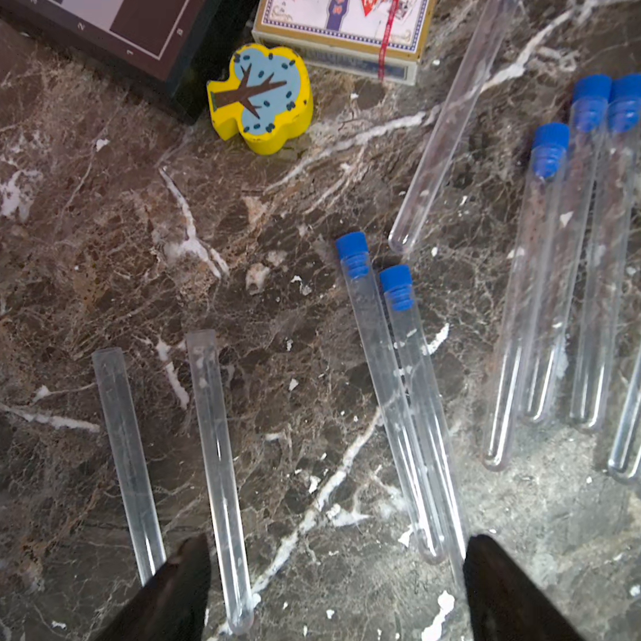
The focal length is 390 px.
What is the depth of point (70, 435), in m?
0.23
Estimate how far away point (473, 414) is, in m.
0.20
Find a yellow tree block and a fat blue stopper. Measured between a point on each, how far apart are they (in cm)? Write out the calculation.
Yellow tree block: pixel (262, 104), depth ≈ 20.3 cm
Fat blue stopper: pixel (595, 87), depth ≈ 18.4 cm
Gap across the image ≈ 16.2 cm
Depth gap = 20.3 − 18.4 = 1.9 cm
Straight-line distance = √(gap across the image² + depth gap²) = √(16.2² + 1.9²) = 16.3 cm
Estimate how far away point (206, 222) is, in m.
0.22
